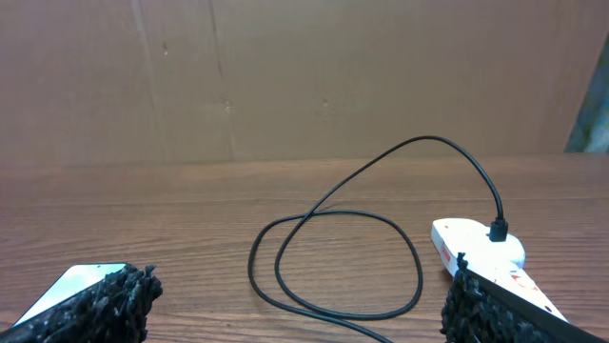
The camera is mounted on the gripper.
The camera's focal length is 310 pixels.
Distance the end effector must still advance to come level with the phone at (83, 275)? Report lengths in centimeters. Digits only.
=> 19.7
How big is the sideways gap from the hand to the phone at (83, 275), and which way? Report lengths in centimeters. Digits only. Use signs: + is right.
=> -25.3
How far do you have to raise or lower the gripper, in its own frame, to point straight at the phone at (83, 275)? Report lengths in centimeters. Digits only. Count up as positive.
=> -18.6
